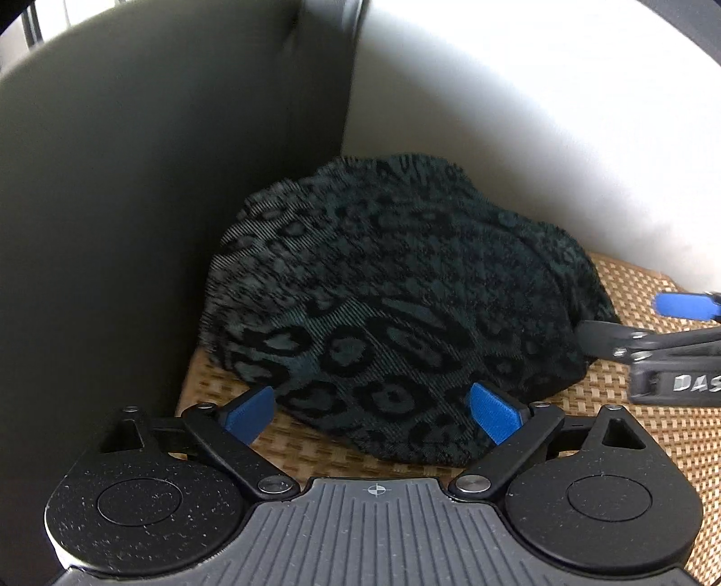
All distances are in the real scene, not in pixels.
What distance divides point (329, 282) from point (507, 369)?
0.398 feet

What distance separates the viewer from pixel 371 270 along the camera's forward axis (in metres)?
0.200

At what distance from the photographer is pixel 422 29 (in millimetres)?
255

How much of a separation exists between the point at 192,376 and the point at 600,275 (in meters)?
0.390

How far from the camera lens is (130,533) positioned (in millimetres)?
37

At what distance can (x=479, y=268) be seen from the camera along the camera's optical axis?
0.199 metres

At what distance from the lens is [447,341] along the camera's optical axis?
0.182m

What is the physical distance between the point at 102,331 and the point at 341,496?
163 mm

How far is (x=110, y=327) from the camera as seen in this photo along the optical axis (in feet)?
0.480

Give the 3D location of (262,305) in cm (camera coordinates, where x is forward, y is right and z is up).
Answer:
(20.2, -6.4, -0.1)

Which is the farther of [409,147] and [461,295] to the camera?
[409,147]

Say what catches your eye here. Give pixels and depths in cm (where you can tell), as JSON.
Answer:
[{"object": "woven mat", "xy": [653, 428]}, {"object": "dark leather armrest", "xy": [113, 226], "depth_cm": 14.2}]

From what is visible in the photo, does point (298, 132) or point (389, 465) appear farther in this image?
point (298, 132)

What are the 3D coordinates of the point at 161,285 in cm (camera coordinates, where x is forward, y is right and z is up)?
(18.6, -13.1, 1.2)

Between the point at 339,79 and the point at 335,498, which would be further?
the point at 339,79

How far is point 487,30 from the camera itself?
240 millimetres

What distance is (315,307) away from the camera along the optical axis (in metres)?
0.193

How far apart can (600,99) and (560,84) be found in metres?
0.052
